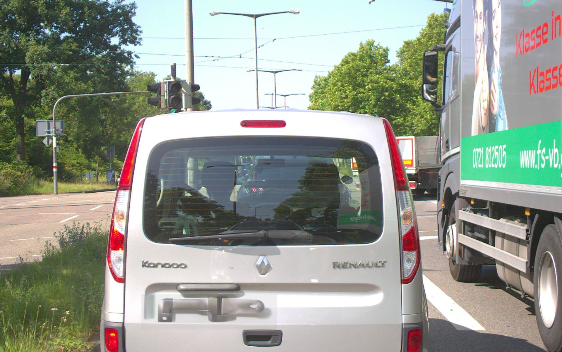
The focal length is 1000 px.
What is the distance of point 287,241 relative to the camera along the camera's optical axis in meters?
4.98

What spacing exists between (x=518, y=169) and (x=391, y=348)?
4.30m

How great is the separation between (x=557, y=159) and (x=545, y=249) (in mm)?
879

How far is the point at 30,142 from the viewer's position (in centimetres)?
7320

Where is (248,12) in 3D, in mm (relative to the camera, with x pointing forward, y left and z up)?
(59269, 1843, 9349)

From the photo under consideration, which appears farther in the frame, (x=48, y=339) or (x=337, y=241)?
(x=48, y=339)

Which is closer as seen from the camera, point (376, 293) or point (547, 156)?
point (376, 293)

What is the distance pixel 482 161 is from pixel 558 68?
3259mm

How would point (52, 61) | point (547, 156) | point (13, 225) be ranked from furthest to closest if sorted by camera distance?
point (52, 61) → point (13, 225) → point (547, 156)

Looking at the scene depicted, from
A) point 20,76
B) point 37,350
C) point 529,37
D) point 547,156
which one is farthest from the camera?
point 20,76

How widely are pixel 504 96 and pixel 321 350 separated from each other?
16.8ft

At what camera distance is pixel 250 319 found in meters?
4.79

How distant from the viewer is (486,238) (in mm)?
11138

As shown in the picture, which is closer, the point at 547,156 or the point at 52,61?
the point at 547,156

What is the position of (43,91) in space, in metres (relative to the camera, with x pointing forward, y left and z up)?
(73.96, 17.39, 5.94)

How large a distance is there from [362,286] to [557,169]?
308 centimetres

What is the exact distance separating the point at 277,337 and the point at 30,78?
2797 inches

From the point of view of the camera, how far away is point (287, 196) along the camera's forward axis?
5030 mm

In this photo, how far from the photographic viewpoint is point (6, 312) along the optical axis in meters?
8.50

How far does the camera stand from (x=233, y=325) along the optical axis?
5138 millimetres

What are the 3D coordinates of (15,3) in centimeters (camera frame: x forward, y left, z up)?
(7704, 2026, 1290)

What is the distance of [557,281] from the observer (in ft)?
25.8

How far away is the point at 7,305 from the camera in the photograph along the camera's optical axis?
8.87 metres
